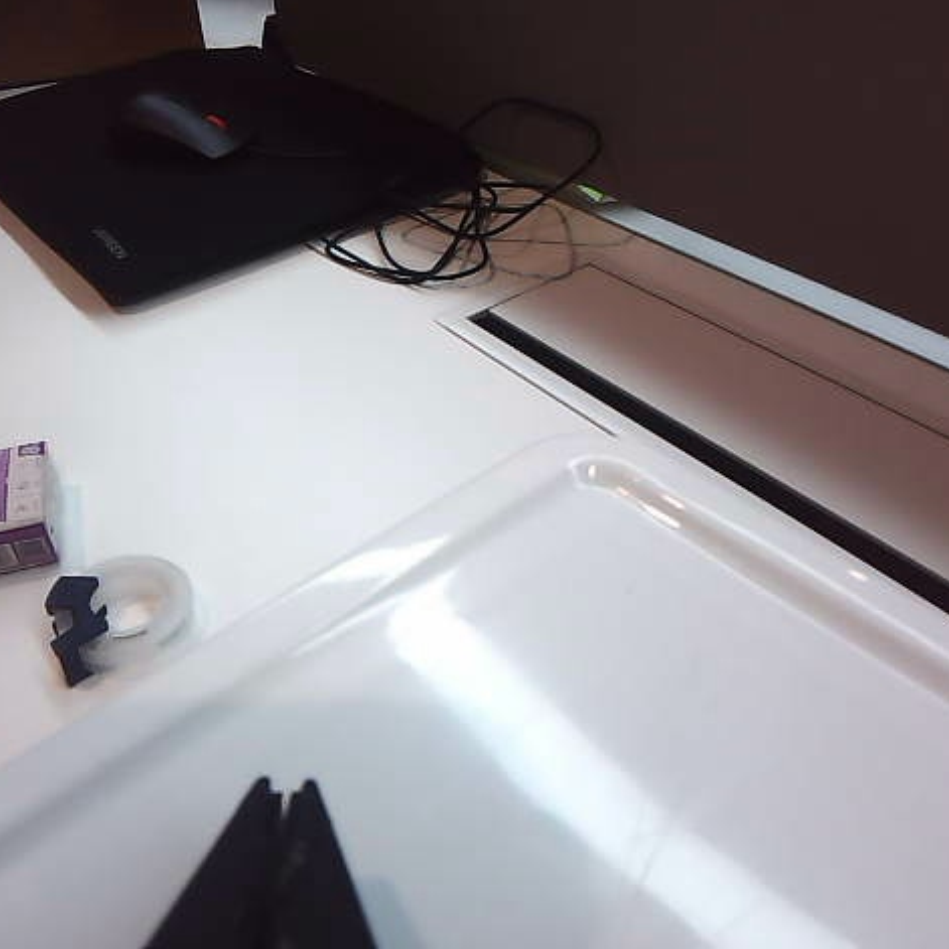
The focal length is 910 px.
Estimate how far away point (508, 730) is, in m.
0.294
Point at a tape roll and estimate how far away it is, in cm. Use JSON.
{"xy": [146, 591], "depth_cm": 33.8}
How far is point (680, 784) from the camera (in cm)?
27.5
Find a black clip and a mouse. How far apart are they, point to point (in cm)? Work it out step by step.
Black clip: pixel (69, 597), depth ≈ 33.4 cm
Mouse: pixel (212, 131), depth ≈ 62.4 cm
Difference across the image ≈ 27.3 cm
Depth difference = 62.4 − 33.4 = 29.0 cm
Straight-line distance = √(difference across the image² + depth difference²) = √(27.3² + 29.0²) = 39.8 cm
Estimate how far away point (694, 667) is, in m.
0.306
